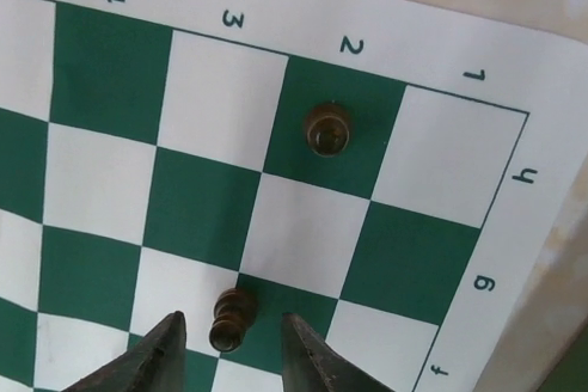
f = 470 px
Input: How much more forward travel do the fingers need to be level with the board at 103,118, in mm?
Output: Approximately 58 mm.
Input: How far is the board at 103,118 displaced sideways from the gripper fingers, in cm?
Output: Left 4.4 cm.
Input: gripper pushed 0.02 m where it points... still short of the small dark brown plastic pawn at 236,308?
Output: Nope.
